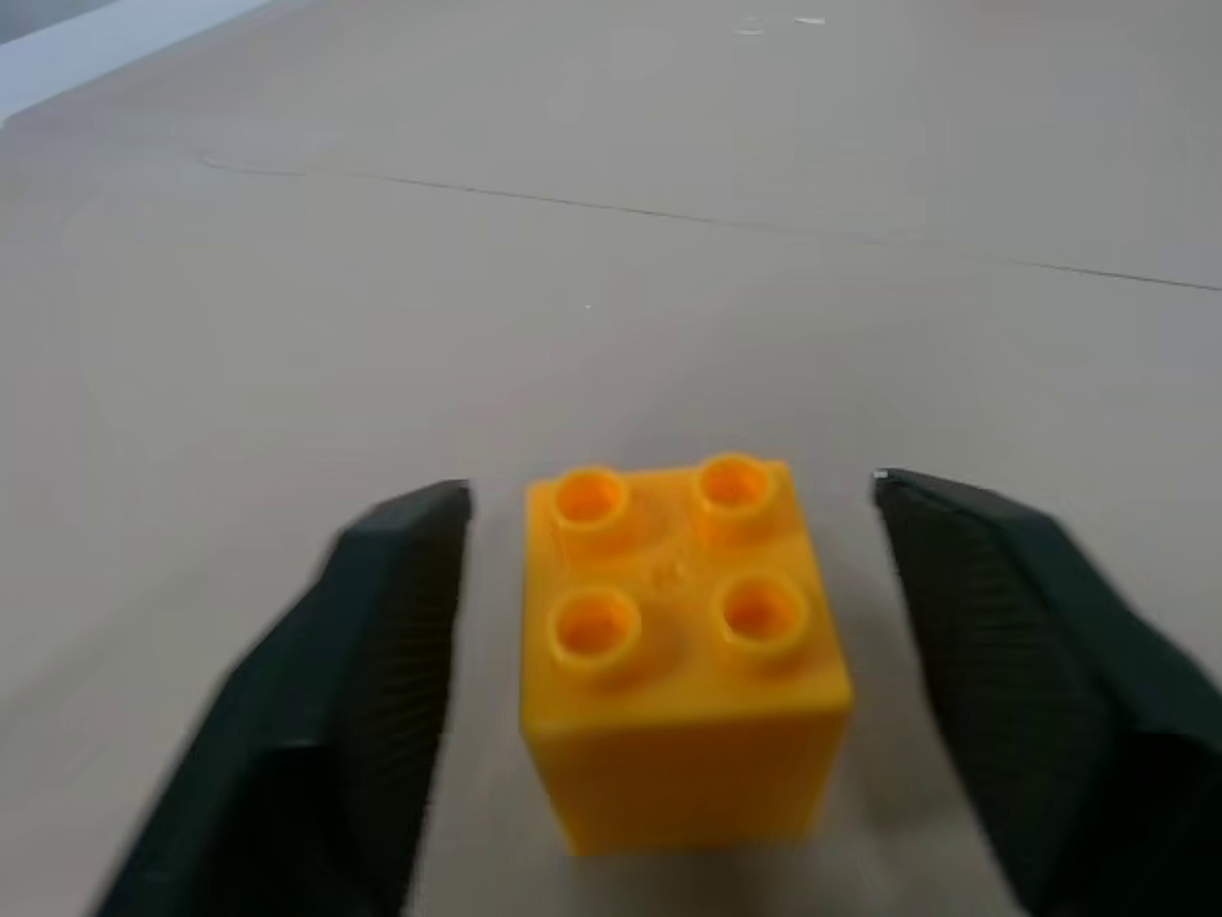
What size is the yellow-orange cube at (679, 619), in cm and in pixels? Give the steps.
Physical size ≈ 4.5 cm
Endpoints: (667, 470), (698, 847)
Apparent size = √((698 − 667)² + (847 − 470)²) = 378 px
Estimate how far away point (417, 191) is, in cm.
21.9
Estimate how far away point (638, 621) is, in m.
0.074
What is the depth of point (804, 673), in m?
0.073
